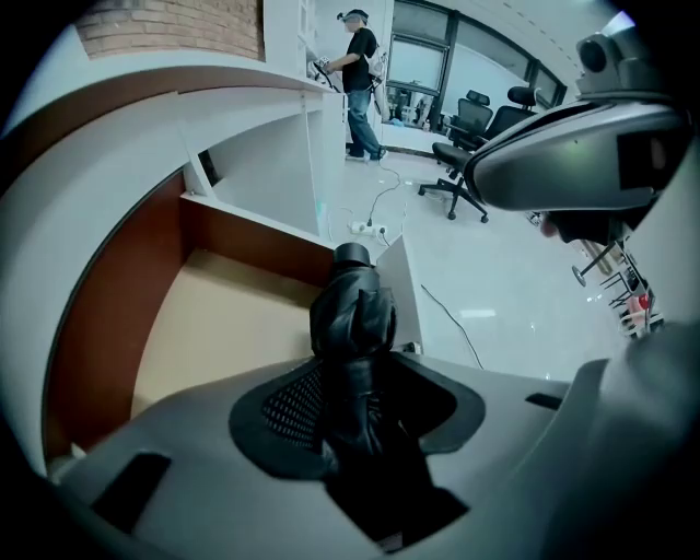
Hey, which is nearer the camera, the point at [417, 144] or the point at [270, 194]?

The point at [270, 194].

Locate the umbrella with one point.

[352, 318]

